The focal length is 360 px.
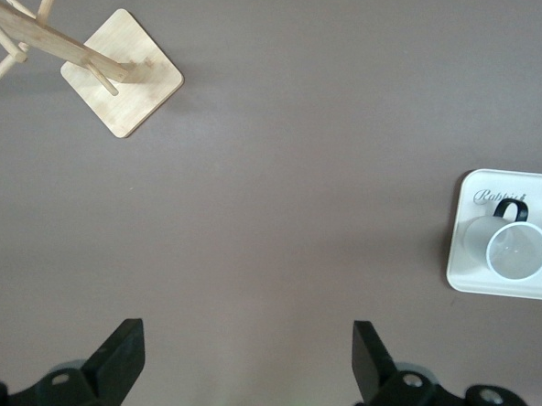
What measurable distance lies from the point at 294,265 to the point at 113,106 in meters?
0.430

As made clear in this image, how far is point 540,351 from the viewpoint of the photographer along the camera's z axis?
651 mm

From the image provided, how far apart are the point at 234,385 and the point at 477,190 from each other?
581mm

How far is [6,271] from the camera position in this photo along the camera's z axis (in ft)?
2.249

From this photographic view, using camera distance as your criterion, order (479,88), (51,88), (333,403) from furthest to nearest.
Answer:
(333,403), (51,88), (479,88)

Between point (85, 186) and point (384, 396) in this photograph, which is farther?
point (85, 186)

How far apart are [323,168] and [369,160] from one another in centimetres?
8.1

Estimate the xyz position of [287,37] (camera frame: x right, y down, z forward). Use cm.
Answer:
(2.8, -27.9, 60.0)

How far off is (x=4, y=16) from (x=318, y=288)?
57.9 centimetres

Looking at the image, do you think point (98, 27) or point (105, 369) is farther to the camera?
point (98, 27)

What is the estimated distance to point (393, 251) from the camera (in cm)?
64.0

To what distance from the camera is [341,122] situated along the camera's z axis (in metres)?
0.614

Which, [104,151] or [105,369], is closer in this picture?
[105,369]

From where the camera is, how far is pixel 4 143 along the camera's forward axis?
0.651 meters

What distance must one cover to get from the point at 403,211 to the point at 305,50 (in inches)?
12.88

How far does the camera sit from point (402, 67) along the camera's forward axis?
596mm

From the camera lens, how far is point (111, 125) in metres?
0.627

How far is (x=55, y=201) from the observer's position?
66.1cm

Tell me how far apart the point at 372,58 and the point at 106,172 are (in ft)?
1.675

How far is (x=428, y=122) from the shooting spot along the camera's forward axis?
0.606 metres

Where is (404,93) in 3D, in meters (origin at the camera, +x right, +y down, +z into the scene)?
(0.226, -0.186, 0.602)

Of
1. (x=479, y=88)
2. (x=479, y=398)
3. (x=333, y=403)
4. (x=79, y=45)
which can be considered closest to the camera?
(x=479, y=398)

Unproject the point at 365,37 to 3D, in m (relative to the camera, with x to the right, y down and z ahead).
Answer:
(0.158, -0.276, 0.592)
